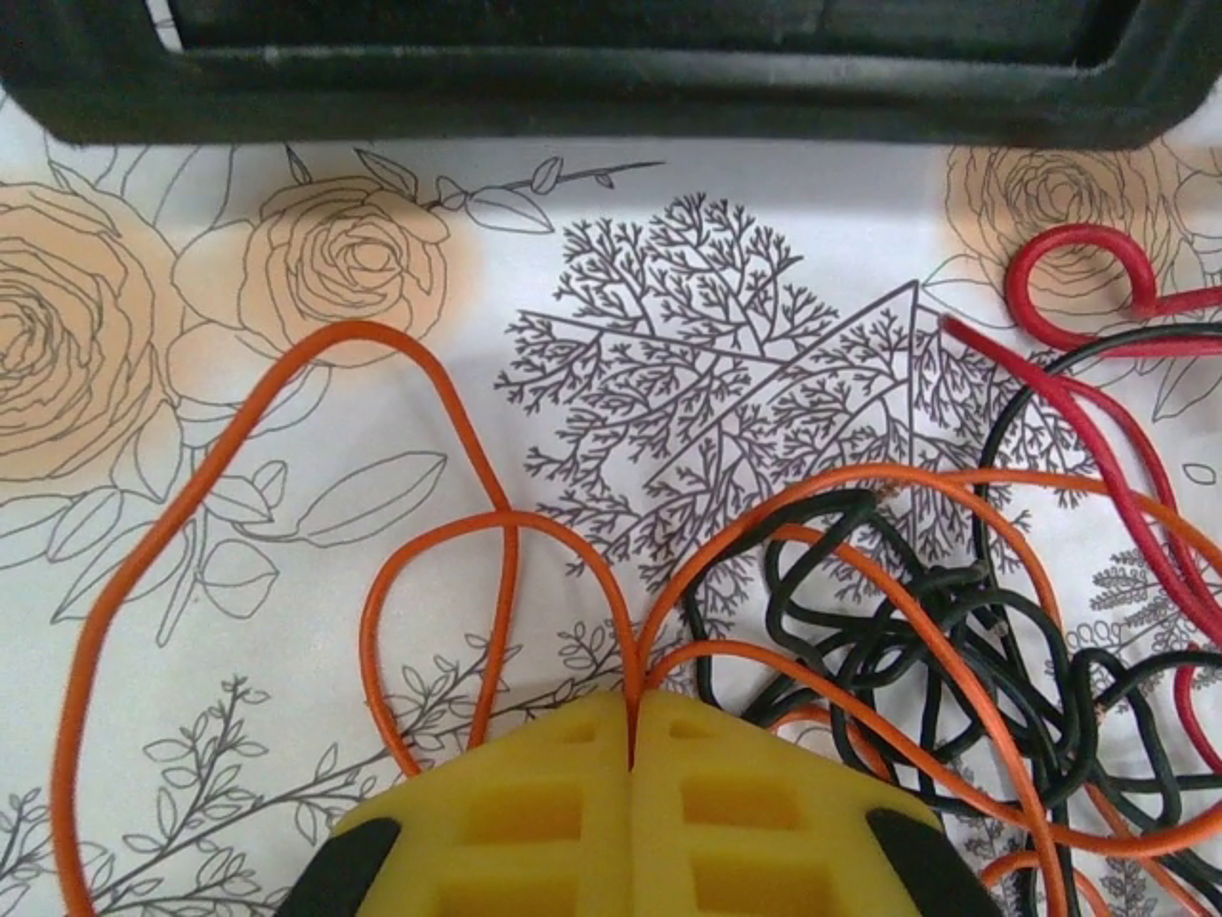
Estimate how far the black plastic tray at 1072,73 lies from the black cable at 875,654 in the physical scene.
7.0 centimetres
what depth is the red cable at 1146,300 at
11.1 centimetres
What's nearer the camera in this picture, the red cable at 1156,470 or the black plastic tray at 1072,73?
the black plastic tray
